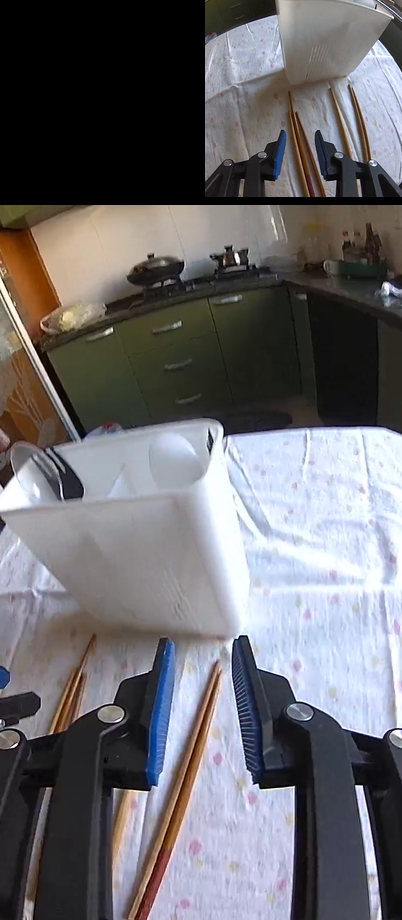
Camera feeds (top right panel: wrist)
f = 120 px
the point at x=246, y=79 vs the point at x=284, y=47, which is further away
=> The point at x=246, y=79
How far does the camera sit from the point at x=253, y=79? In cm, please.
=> About 21.1 centimeters
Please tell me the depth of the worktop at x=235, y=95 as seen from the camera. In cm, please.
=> About 19.7 centimeters
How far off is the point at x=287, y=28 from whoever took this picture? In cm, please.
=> About 9.4 centimeters
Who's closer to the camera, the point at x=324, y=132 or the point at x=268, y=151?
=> The point at x=268, y=151
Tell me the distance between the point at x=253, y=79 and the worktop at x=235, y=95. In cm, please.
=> About 4.8 centimeters
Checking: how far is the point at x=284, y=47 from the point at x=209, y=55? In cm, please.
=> About 28.2 centimeters
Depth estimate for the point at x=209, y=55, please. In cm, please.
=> About 23.3 centimeters
